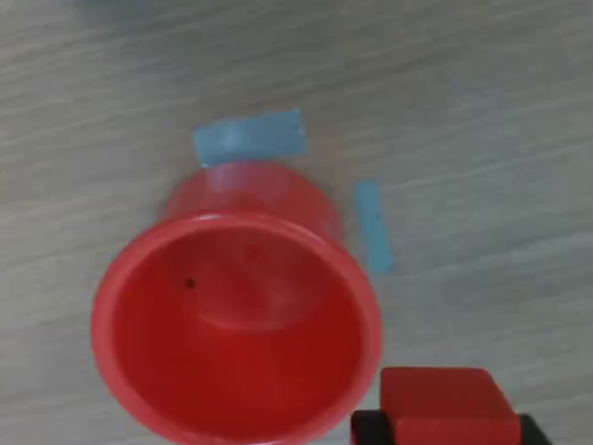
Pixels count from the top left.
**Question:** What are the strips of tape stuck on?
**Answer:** The wood-grain surface

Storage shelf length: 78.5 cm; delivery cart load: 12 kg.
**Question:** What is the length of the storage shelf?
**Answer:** The storage shelf is 78.5 cm long.

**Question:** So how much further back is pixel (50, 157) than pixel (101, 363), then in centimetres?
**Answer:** About 4.6 cm

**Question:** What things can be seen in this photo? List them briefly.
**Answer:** Red cup, blue tape pieces, red block-like object, wood-grain surface

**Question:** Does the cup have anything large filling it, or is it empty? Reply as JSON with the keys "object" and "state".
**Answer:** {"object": "cup", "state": "empty"}

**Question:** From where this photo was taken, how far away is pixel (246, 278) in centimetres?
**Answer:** About 30.1 cm

